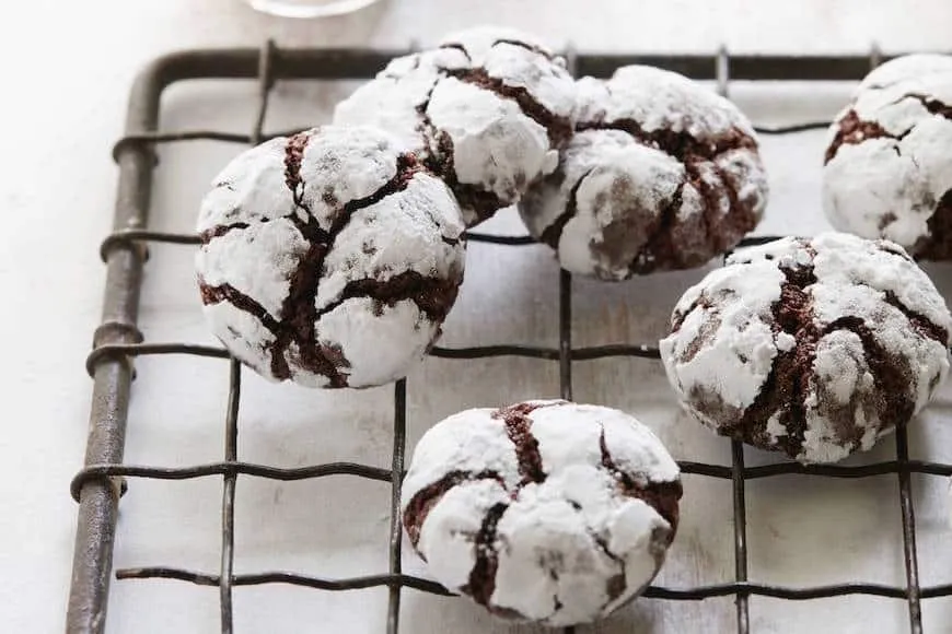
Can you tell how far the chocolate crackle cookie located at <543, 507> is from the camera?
It's about 35.4 cm away.
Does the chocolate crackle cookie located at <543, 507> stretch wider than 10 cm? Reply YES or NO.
NO
